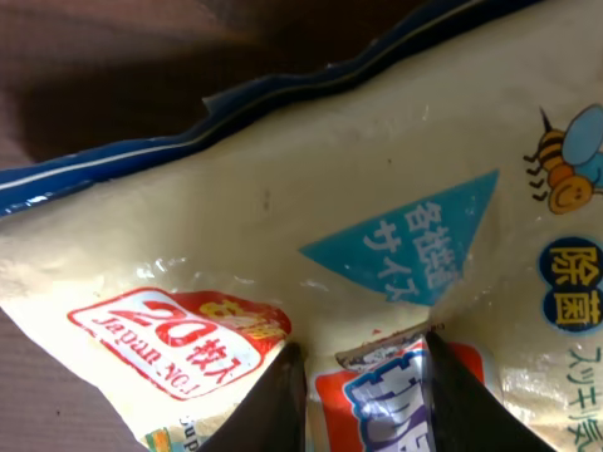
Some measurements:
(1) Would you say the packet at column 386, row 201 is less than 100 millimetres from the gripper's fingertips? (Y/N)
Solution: Y
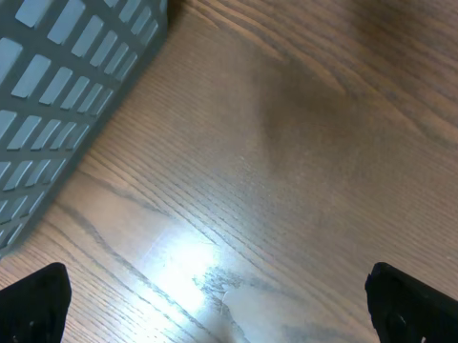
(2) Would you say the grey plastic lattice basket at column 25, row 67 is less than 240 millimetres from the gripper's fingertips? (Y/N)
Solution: Y
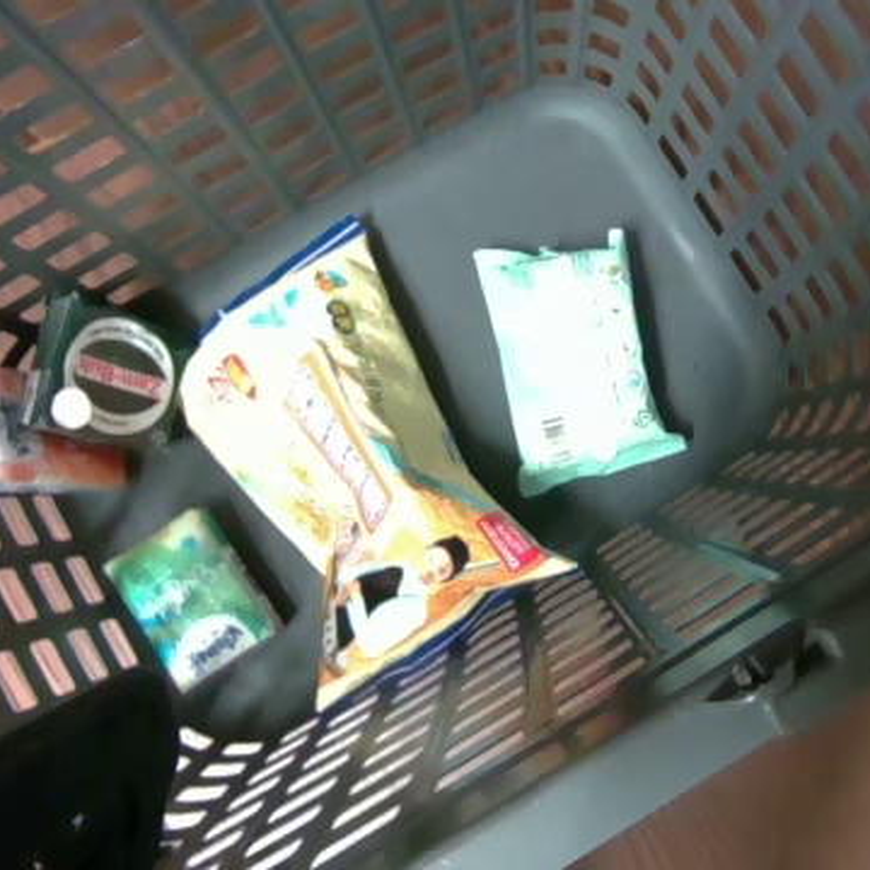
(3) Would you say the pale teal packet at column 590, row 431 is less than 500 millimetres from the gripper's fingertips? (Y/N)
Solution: Y
